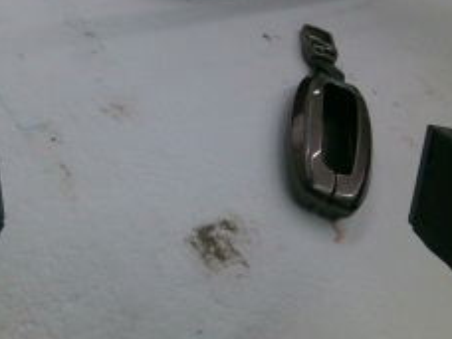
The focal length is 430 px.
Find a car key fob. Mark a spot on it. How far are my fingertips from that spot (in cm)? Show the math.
Where the fingertips would meet: pixel (199, 145), depth ≈ 11.4 cm
Car key fob: pixel (330, 129), depth ≈ 20.7 cm
Forward = object depth - fingertip depth = 20.7 - 11.4 = 9.3 cm
Right of the fingertips ≈ 7.1 cm
Down from the fingertips ≈ -0.1 cm
Total distance = sqrt(forward^2 + right^2 + down^2) = sqrt(9.3^2 + 7.1^2 + (-0.1)^2) = 11.7 cm
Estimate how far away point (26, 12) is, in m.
0.23
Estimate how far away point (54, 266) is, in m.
0.14
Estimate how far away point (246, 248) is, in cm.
16.4
